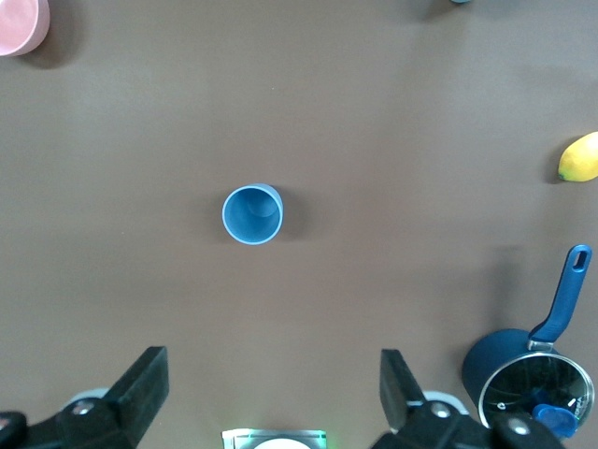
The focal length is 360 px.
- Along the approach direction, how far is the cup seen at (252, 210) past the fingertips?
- 0.423 metres
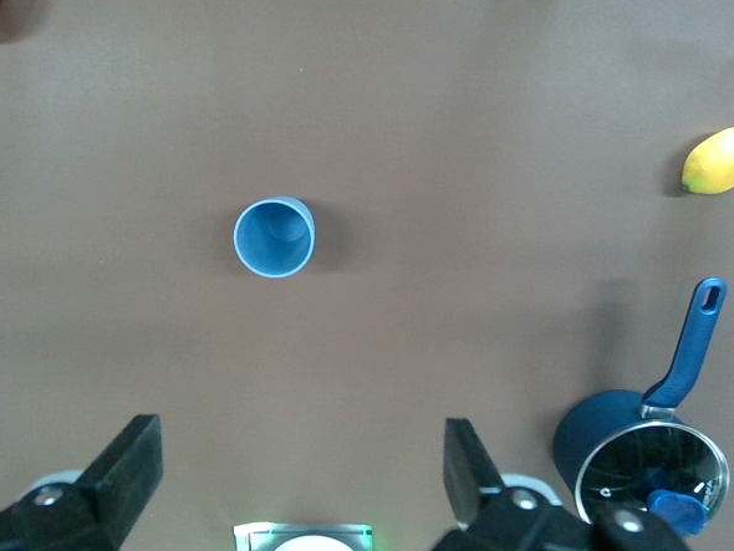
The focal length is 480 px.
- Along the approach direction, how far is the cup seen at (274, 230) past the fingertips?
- 0.422 metres
